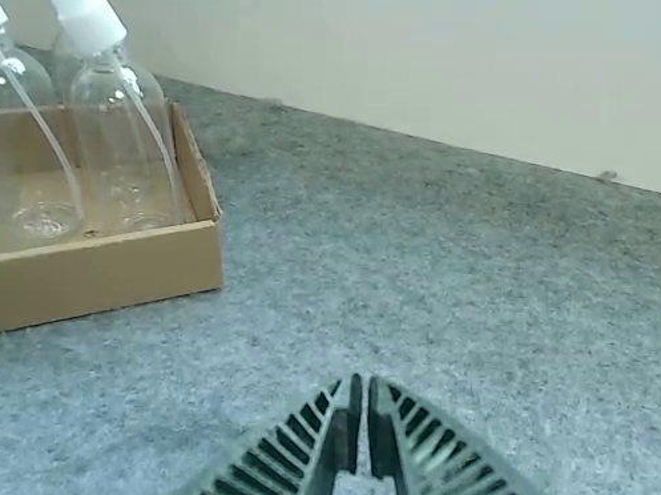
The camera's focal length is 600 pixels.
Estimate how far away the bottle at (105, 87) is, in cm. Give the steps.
Real size ~ 3.9 cm
Edges: (68, 98), (151, 75)
Size in pixels = sqrt((151 - 68)**2 + (98 - 75)**2) = 86 px
Distance = focal length * real size / size in pixels = 600 * 3.9 / 86 = 27.2 cm
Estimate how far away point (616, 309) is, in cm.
32.5
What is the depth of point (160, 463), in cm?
22.9
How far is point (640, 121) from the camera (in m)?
0.411
